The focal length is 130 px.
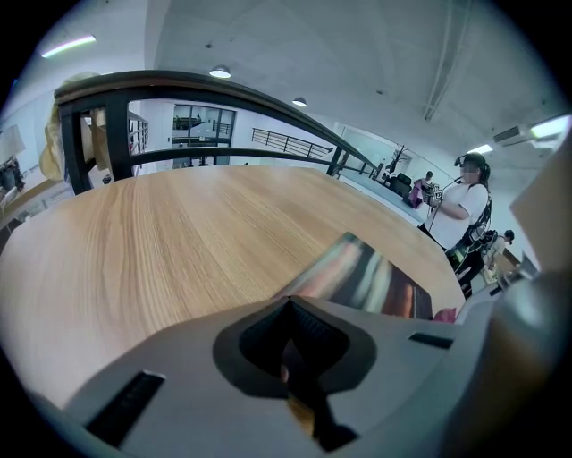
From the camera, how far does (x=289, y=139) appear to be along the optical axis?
17.599ft

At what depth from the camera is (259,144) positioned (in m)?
5.728

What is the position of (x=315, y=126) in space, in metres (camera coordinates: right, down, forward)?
(0.167, -0.584, 0.649)

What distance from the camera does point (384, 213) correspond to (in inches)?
17.25

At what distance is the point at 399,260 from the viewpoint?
21.4 centimetres

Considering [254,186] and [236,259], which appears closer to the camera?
[236,259]

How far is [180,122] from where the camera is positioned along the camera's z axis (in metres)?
3.498

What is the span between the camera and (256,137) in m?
5.654

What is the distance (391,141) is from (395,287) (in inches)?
216.70

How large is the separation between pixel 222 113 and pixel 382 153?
6.377 meters

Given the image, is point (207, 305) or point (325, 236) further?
point (325, 236)

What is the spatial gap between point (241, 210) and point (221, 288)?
0.128m

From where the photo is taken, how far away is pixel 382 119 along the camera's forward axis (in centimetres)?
311.0

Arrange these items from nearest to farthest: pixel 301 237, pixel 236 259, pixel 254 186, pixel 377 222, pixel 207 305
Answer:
pixel 207 305
pixel 236 259
pixel 301 237
pixel 254 186
pixel 377 222

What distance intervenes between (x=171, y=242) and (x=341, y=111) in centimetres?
591.9

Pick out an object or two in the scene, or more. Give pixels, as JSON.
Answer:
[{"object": "dark railing", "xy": [206, 90]}, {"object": "cloth", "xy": [444, 314]}, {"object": "person", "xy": [465, 210]}]

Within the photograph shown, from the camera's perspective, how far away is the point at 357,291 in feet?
0.456

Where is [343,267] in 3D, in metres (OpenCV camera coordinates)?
(0.076, 0.050, 0.165)
